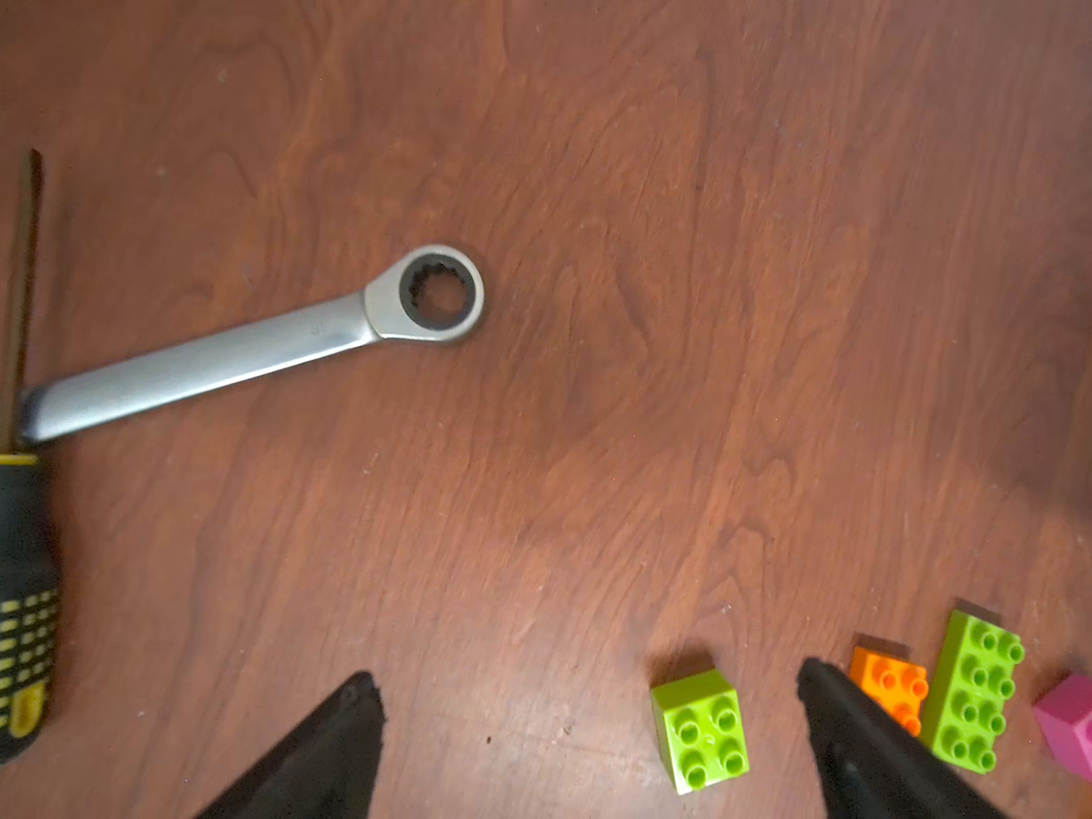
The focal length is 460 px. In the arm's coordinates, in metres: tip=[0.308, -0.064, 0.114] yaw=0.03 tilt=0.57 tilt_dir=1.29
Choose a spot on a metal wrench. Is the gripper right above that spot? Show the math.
Metal wrench: at (236, 353)
Going straight down, the gripper lands at: (550, 565)
Error right in the image ≈ -0.119 m
Error up in the image ≈ 0.082 m
Image right, in the arm's axes = (cos(yaw), sin(yaw)) = (cos(0.03), sin(0.03)) = (1.000, 0.030)
Image up, in the arm's axes = (-sin(yaw), cos(yaw)) = (-0.030, 1.000)
Move = error right × image right + error up × image up = -0.119 × (1.000, 0.030) + 0.082 × (-0.030, 1.000) = (-0.121, 0.078) m
Goal = tip + move = (0.308, -0.064) + (-0.121, 0.078) = (0.187, 0.014) m
Distance to move = √((-0.121)² + 0.078²) = 0.144 m
Lined up (within 0.02 m)? 0.144 ≥ 0.02, so no
